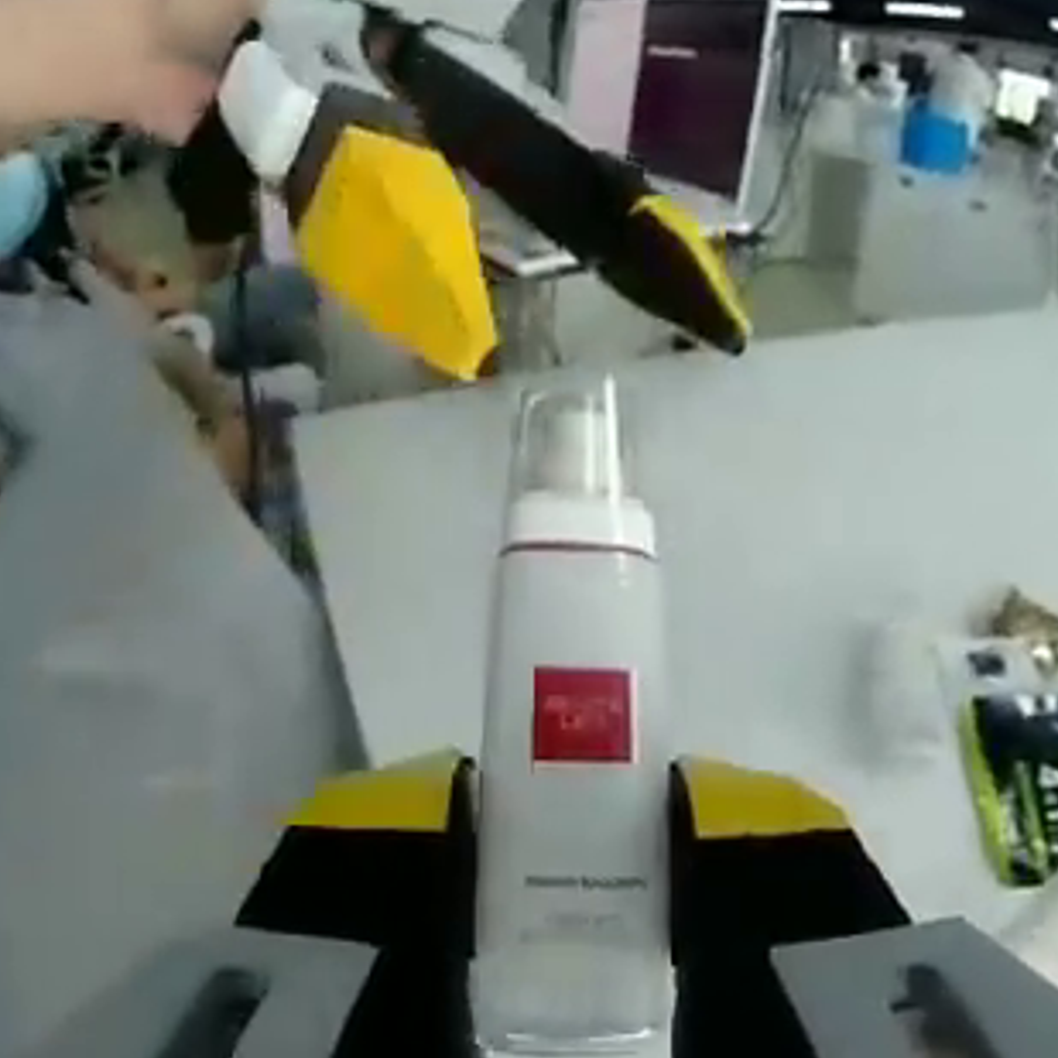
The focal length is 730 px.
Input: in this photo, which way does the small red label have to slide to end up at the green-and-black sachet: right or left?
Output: Right
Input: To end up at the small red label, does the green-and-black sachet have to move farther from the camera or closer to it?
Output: Closer
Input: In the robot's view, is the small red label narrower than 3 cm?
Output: Yes
